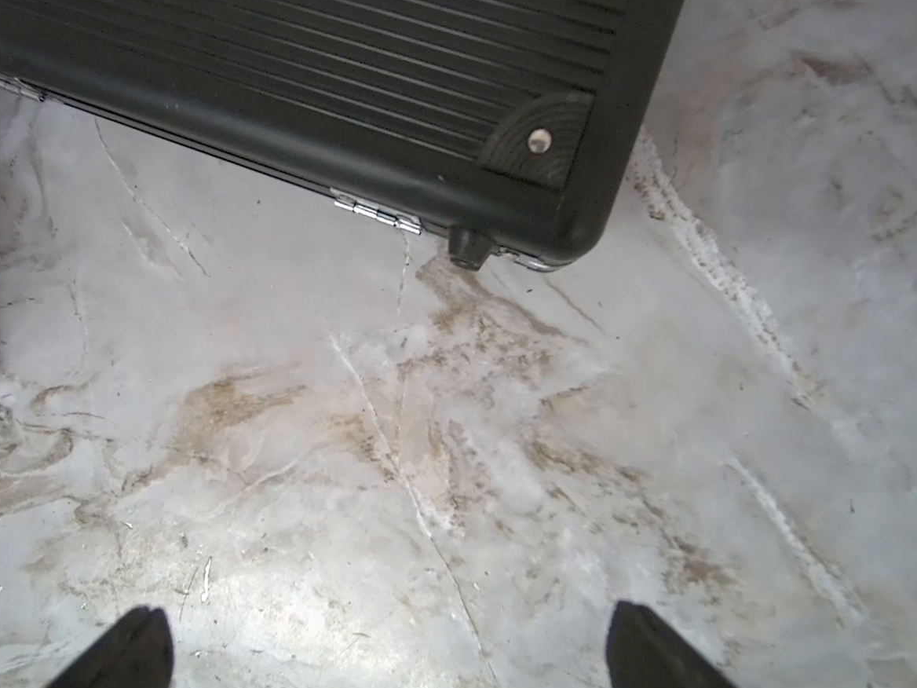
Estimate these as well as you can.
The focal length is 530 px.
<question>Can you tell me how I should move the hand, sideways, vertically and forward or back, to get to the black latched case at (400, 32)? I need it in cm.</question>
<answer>Head 0.1 centimetres right, 9.2 centimetres up and 11.0 centimetres forward.</answer>
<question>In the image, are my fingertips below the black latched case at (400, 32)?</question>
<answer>Yes.</answer>
